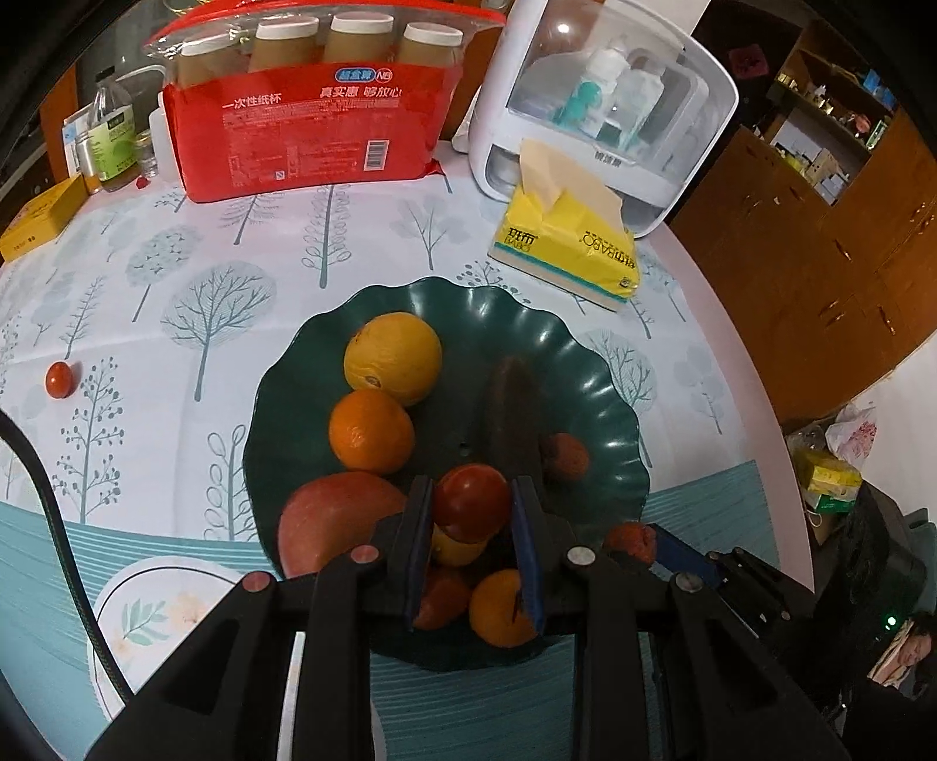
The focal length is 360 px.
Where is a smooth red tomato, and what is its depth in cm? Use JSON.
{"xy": [473, 495], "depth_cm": 10.9}
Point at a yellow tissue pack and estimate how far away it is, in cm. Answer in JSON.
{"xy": [561, 230], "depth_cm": 27.8}
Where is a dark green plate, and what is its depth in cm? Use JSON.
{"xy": [483, 326], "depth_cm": 25.5}
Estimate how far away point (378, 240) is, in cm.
29.3
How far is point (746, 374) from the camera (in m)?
0.361
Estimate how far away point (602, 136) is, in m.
0.283
